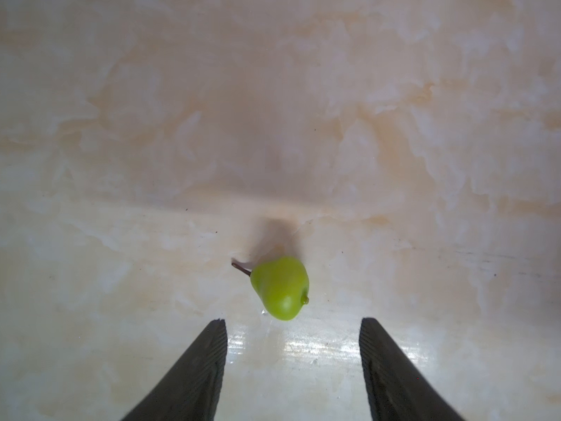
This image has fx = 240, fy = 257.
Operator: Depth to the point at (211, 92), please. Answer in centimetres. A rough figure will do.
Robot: Roughly 13 centimetres
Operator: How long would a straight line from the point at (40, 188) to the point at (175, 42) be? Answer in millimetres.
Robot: Roughly 111 millimetres
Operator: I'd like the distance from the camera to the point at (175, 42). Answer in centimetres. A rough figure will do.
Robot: Roughly 13 centimetres
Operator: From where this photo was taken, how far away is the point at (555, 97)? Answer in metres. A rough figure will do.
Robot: Roughly 0.13 metres
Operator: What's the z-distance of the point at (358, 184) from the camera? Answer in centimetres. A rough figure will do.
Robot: Roughly 14 centimetres
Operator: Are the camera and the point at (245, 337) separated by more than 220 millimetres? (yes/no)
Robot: No
